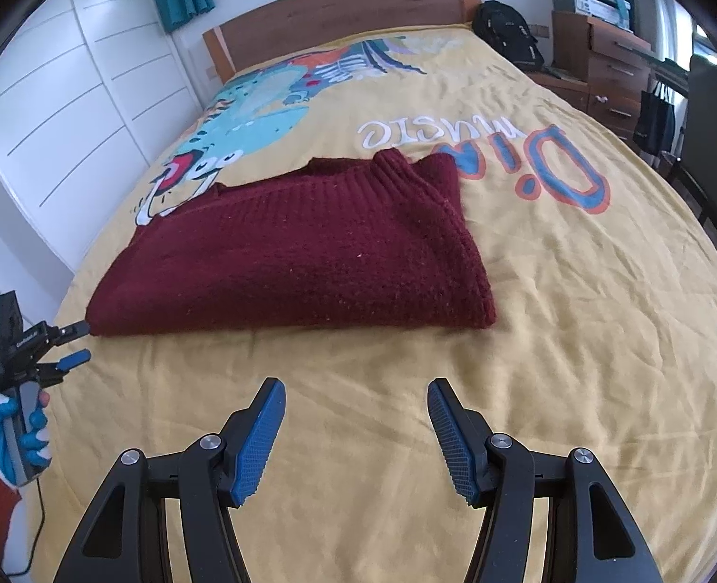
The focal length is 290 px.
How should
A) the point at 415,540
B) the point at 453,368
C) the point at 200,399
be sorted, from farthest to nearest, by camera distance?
the point at 200,399, the point at 453,368, the point at 415,540

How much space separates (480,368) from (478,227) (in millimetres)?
139

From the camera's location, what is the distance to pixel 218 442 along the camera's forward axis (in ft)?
0.230

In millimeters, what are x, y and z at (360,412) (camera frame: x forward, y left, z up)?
(187, -1, -82)

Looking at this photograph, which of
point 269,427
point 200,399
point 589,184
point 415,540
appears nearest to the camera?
point 269,427

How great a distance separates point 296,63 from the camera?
40.44 inches

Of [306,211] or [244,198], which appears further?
[244,198]

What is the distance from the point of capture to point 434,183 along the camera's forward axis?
0.926 feet

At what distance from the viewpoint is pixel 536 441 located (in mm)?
148

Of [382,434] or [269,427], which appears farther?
[382,434]

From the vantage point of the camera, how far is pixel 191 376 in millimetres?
233

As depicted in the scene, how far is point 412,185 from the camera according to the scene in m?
0.279

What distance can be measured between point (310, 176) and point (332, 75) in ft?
2.687

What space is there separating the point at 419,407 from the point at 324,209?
201 millimetres

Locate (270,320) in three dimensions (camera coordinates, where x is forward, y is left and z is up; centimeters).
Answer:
(23.0, 7.1, -2.3)

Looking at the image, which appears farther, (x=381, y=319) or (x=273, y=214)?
(x=273, y=214)

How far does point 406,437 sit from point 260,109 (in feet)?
3.125

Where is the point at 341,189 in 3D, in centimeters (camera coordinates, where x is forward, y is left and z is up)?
(30.4, 1.9, 10.9)

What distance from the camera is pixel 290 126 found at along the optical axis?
55.3 centimetres

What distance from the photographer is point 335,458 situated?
17.2 centimetres

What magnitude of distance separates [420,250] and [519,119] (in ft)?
1.418

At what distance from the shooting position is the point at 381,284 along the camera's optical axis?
0.209m

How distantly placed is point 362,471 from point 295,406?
0.067 metres
